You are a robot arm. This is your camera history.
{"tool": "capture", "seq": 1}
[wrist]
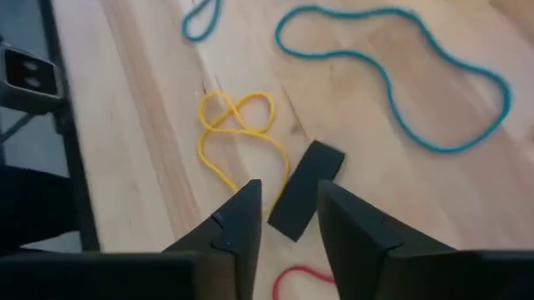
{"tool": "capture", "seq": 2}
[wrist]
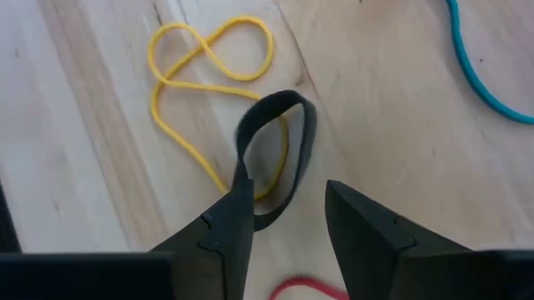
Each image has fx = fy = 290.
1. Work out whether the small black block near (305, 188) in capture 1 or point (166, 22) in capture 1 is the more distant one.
Point (166, 22) in capture 1
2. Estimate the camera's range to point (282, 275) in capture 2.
4.7 inches
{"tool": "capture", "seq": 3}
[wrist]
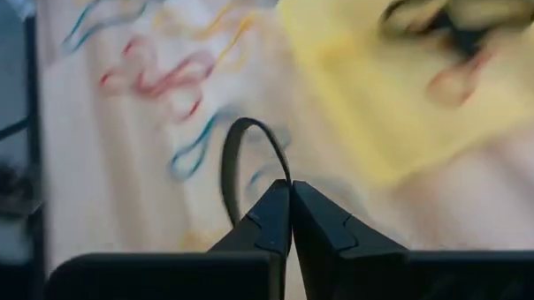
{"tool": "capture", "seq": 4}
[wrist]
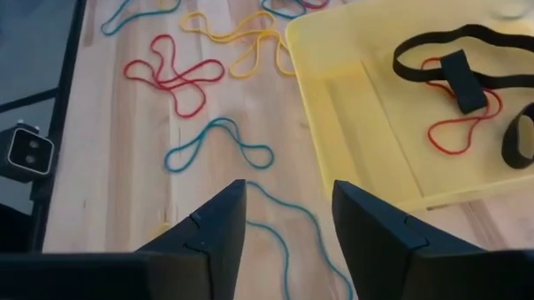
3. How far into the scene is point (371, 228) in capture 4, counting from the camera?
3.0 inches
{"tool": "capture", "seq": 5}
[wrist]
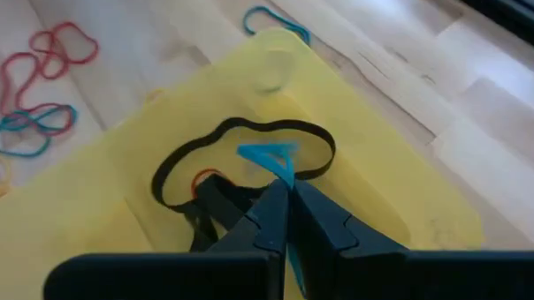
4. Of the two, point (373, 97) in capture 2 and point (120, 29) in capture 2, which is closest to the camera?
Point (373, 97) in capture 2
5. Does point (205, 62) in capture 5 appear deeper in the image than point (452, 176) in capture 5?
Yes
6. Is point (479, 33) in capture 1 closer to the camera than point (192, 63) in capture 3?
Yes
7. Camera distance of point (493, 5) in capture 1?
5.8 inches
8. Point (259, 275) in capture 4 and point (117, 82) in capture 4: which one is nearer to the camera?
Point (259, 275) in capture 4
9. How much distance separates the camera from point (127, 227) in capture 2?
5.6 inches
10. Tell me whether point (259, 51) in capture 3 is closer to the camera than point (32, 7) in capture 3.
Yes
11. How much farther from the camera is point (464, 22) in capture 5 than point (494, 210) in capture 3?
2.0 inches
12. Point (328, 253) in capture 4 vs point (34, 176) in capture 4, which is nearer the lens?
Point (328, 253) in capture 4
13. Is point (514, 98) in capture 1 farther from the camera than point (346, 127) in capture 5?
No
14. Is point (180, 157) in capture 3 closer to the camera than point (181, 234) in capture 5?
No
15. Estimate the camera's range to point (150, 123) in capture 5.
10.4 inches
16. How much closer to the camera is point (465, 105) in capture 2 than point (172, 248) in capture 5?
4.7 inches
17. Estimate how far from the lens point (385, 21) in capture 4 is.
10.7 inches
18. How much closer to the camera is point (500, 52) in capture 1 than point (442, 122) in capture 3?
4.2 inches
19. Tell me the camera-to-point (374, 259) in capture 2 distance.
2.7 inches
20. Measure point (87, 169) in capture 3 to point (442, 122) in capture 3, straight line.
13.7 inches
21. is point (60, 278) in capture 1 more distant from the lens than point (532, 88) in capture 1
No
